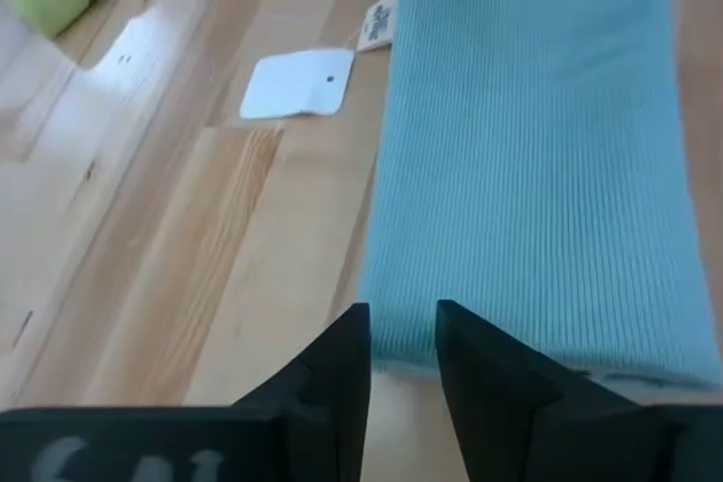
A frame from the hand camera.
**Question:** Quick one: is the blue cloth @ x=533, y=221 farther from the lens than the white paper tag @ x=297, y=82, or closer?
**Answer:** Closer.

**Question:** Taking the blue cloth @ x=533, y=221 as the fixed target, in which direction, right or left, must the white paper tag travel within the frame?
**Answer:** Right.

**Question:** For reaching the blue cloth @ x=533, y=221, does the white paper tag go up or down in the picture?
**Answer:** Down.

